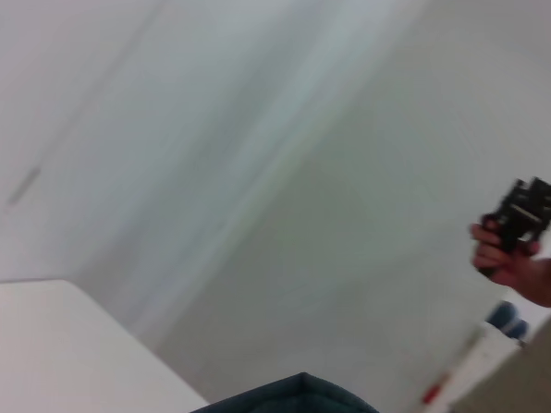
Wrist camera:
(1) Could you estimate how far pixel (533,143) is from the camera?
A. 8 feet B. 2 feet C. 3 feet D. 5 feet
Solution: D
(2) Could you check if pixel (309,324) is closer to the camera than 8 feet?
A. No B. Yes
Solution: B
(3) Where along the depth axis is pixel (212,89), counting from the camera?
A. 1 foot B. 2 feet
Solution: B
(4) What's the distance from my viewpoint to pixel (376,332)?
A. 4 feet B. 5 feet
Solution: B
